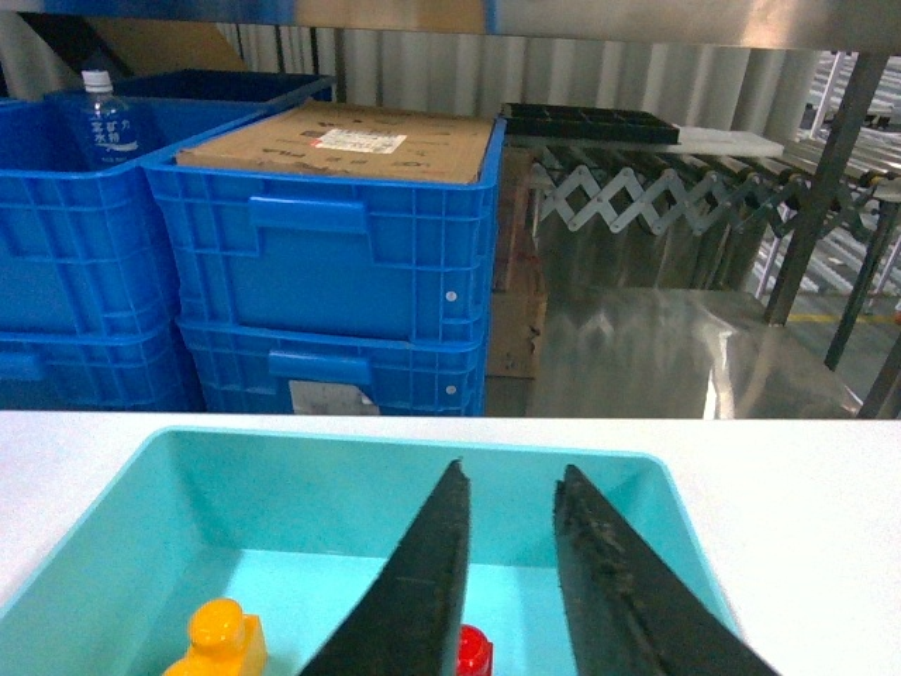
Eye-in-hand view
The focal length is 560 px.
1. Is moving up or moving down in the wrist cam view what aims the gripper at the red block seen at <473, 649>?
down
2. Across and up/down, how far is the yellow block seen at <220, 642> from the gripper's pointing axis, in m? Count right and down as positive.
[-0.126, 0.188]
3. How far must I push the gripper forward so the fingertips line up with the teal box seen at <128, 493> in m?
0.153
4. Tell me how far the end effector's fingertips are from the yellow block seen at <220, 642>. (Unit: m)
0.242
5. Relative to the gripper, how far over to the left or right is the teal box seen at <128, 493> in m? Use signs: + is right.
-0.196
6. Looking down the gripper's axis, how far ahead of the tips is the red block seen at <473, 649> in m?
0.080
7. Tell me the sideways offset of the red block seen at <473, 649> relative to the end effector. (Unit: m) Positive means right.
-0.003
